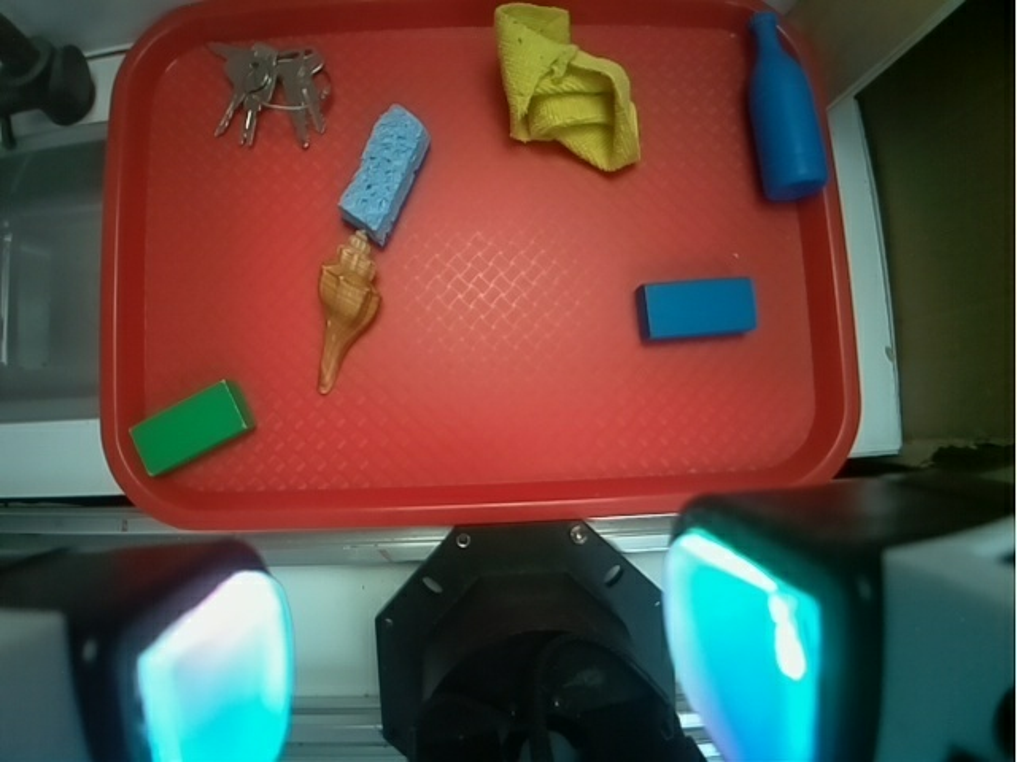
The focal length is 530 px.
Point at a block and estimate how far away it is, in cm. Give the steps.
Position in the image: (213, 416)
Endpoints: (140, 453), (245, 401)
Size in pixels = sqrt((245 - 140)**2 + (453 - 401)**2) = 117 px
Actual size ~ 6.5 cm
Depth = focal length * actual size / size in pixels = 530 * 6.5 / 117 = 29.4 cm
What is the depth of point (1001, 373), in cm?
23.0
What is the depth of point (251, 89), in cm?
29.1
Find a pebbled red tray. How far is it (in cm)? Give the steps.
Position in the image: (502, 396)
Endpoints: (104, 265), (846, 265)
Size in pixels = 846 - 104 = 742 px
Actual size ~ 41.3 cm
Depth = focal length * actual size / size in pixels = 530 * 41.3 / 742 = 29.5 cm
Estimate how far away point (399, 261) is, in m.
0.291
